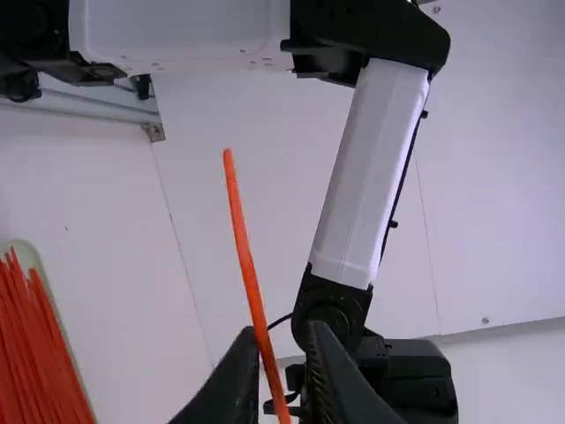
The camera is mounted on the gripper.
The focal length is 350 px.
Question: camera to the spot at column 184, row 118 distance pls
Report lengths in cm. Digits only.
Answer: 80.4

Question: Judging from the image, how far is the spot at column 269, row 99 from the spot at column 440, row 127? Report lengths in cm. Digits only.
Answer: 38.9

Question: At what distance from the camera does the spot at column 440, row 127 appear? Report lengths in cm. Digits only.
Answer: 77.0

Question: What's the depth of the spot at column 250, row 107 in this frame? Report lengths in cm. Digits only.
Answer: 79.0

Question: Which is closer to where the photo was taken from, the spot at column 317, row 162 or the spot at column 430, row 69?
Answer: spot at column 430, row 69

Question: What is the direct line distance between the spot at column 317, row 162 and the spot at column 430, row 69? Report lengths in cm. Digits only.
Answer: 54.9

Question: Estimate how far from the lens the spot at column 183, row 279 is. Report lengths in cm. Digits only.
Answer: 86.0

